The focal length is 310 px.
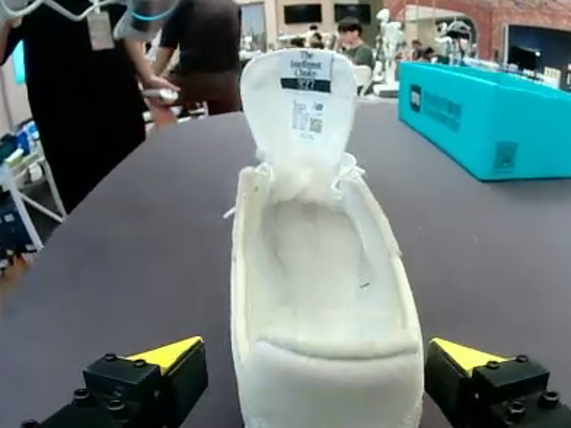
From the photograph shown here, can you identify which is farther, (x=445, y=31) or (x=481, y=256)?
(x=445, y=31)

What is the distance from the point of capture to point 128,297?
25.0 cm

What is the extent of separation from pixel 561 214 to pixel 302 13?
6933mm

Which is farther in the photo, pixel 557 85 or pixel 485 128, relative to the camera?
pixel 557 85

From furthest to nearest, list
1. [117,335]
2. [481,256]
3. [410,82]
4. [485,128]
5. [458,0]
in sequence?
[458,0], [410,82], [485,128], [481,256], [117,335]

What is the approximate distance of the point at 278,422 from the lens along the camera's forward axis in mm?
75

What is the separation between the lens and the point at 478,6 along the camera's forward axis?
4471 millimetres

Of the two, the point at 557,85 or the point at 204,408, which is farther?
the point at 557,85

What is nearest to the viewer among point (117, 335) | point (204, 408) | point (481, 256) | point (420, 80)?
point (204, 408)

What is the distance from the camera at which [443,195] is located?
1.127ft

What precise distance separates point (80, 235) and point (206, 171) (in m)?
0.225

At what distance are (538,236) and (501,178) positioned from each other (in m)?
0.138

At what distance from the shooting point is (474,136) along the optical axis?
36.7 cm

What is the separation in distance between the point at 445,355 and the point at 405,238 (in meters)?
0.209

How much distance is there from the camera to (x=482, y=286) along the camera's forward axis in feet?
0.695

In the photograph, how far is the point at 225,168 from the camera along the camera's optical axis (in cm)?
48.6

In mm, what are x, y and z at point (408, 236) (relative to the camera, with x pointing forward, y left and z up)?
(281, -119, -21)

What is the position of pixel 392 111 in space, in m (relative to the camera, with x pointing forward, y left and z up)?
(0.739, -0.274, 0.273)

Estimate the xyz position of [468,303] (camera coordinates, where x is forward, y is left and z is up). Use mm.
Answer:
(200, -140, -68)

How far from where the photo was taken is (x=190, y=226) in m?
0.344

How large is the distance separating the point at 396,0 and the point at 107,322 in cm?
709.8

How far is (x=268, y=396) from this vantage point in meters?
0.076

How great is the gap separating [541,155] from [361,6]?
6.721 m
